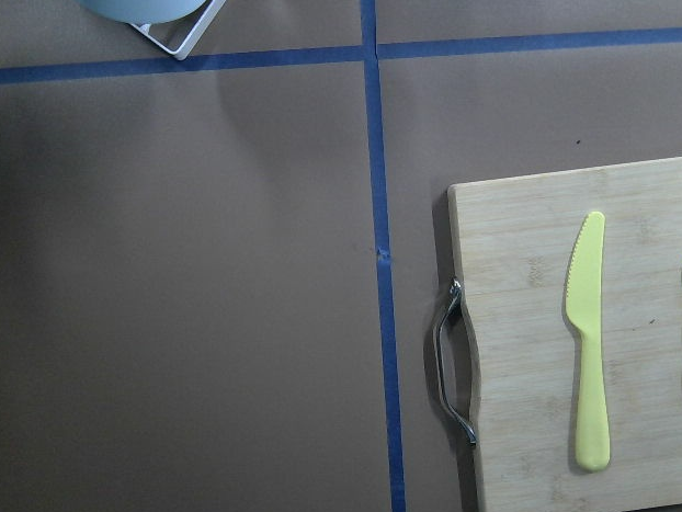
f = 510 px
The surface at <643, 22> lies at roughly 34.1 cm from the camera.
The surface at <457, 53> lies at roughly 33.9 cm from the camera.
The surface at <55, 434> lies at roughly 34.7 cm from the camera.
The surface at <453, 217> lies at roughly 33.6 cm from the camera.
